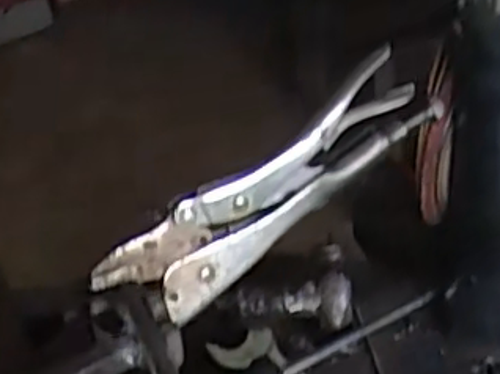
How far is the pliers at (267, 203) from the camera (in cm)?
40.0
